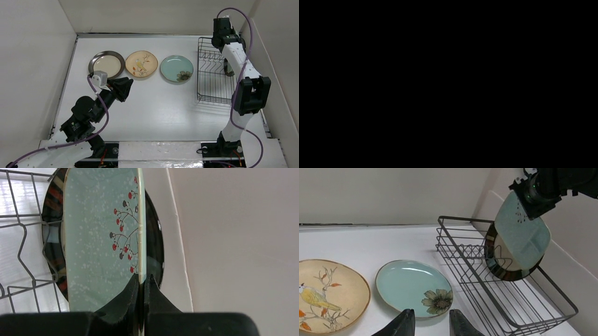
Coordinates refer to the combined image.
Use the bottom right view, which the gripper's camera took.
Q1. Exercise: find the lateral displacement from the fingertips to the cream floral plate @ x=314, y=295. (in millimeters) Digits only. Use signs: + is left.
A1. 251

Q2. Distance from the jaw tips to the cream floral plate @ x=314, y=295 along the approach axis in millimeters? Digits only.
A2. 217

